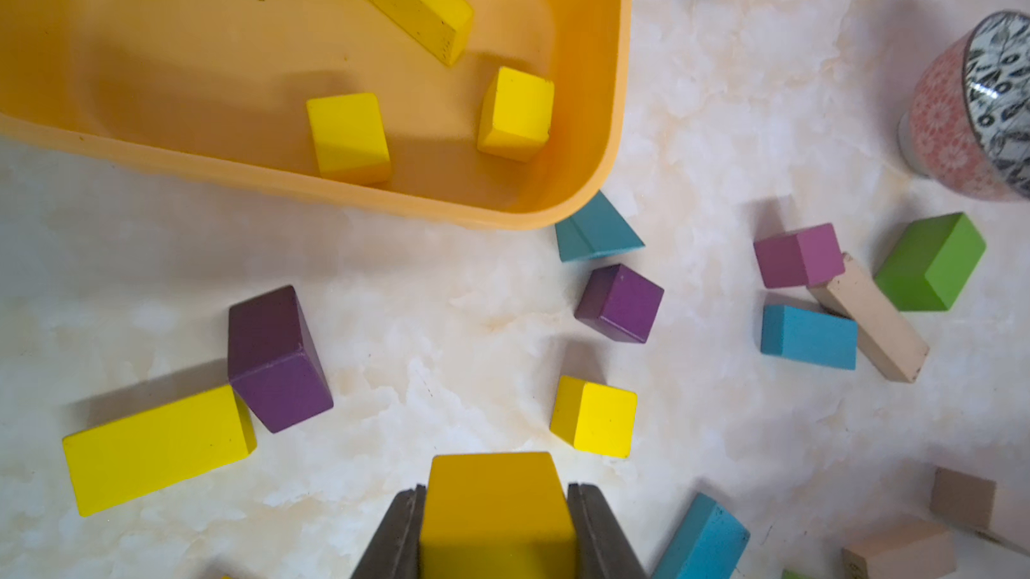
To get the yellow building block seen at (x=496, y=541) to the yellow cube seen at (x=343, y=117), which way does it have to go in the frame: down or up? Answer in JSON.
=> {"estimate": "up"}
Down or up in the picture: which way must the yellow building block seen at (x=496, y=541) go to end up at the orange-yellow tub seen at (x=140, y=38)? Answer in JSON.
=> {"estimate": "up"}
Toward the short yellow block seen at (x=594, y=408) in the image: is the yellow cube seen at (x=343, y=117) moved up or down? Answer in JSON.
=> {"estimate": "down"}
